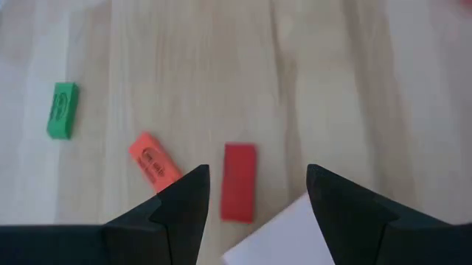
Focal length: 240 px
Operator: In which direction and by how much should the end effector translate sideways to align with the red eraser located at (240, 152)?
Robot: 0.9 centimetres to the left
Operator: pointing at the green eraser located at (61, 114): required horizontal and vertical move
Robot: 15.9 centimetres to the left, 0.4 centimetres up
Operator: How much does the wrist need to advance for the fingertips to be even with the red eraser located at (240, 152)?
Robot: 4.7 centimetres
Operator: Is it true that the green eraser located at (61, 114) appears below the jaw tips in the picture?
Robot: no
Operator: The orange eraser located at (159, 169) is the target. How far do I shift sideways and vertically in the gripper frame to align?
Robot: 6.5 centimetres to the left, 2.5 centimetres down
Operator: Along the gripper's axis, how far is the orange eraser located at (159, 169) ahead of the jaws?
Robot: 5.2 centimetres
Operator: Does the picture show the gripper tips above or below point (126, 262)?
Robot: above
